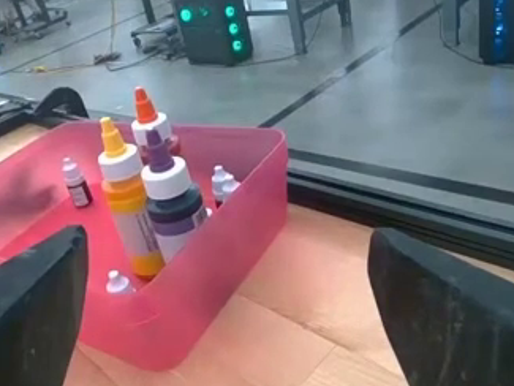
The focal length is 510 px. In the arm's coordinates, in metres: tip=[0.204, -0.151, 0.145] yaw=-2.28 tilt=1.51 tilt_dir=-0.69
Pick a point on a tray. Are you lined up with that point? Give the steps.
Tray: pixel (190, 304)
Where the gripper would land if lowered vertically: below the picture
Error right in the picture ~ -0.045 m
Error up in the picture ~ 0.155 m
Picture right, in the arm's axes = (cos(yaw), sin(yaw)) = (cos(-2.28), sin(-2.28)) = (-0.651, -0.759)
Picture up, in the arm's axes = (-sin(yaw), cos(yaw)) = (0.759, -0.651)
Move = error right * picture right + error up * picture up = -0.045 * (-0.651, -0.759) + 0.155 * (0.759, -0.651) = (0.147, -0.067) m
New position = tip + move = (0.204, -0.151) + (0.147, -0.067) = (0.351, -0.218) m
Length of the move = sqrt(0.147**2 + (-0.067)**2) = 0.162 m
Lined up (within 0.02 m)? 0.162 >= 0.02, so no
